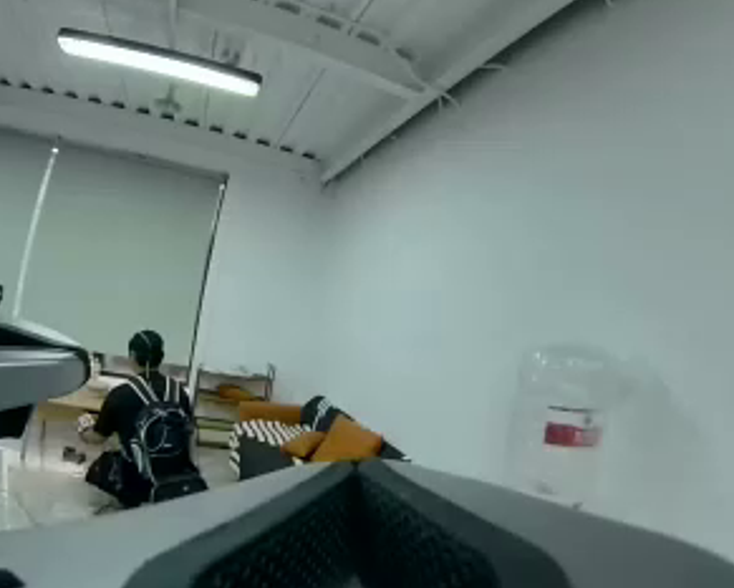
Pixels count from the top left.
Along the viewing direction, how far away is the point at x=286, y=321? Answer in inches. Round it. 139 inches
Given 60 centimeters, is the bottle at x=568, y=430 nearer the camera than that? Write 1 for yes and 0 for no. 0
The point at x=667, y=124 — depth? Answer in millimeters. 916 millimeters
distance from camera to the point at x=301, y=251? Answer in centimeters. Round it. 364 centimeters
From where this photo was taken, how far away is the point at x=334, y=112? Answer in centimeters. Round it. 271 centimeters
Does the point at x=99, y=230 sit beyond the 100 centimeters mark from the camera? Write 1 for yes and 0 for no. 1
